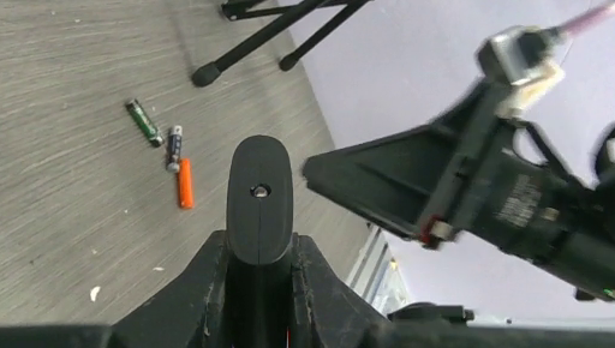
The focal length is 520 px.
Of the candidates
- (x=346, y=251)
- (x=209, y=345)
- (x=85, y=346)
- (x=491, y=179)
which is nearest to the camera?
(x=85, y=346)

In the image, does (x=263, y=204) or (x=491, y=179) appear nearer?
(x=263, y=204)

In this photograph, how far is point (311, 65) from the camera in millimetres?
793

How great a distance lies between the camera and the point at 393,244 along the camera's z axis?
87.4 cm

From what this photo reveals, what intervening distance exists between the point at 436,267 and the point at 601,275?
0.545 metres

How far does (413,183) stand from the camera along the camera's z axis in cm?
31.6

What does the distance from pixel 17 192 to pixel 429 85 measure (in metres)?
0.595

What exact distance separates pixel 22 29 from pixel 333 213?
0.470 m

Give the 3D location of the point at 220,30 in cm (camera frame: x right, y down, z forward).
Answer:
(-9.7, -16.0, 57.3)

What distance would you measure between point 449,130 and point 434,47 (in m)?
0.464

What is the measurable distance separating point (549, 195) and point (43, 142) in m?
0.316

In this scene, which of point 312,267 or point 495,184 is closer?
point 312,267

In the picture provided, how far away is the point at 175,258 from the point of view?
406 millimetres

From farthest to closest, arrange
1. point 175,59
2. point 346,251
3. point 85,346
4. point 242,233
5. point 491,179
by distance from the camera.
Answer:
1. point 346,251
2. point 175,59
3. point 491,179
4. point 242,233
5. point 85,346

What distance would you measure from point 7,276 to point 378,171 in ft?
0.734

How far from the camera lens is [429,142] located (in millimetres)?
318

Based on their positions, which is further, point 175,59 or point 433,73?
point 433,73

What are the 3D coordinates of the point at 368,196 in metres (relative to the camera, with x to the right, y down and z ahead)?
(0.036, 0.014, 0.321)

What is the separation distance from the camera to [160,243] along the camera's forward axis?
1.298 ft

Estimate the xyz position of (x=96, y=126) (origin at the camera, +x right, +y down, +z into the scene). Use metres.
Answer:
(-0.155, -0.035, 0.370)

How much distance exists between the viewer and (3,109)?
0.996 feet

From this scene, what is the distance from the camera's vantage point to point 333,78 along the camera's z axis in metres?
0.791

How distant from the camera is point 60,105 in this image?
345 mm
